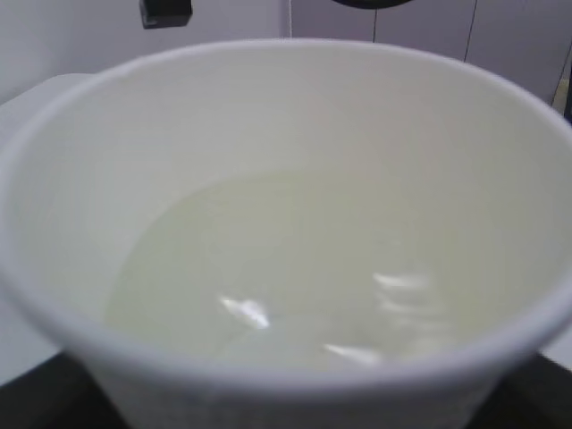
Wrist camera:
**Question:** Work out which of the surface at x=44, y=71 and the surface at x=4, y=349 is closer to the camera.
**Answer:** The surface at x=4, y=349.

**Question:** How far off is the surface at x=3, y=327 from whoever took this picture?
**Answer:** 250 mm.

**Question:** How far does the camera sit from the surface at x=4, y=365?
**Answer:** 229 mm.

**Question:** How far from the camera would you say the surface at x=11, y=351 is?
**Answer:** 237 mm.

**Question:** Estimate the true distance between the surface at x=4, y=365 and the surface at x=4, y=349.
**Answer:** 11 mm.

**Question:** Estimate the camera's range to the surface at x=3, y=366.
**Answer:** 228 mm.

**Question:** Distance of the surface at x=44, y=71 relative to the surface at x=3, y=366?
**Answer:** 485 mm.

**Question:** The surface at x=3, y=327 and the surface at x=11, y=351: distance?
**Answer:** 21 mm.

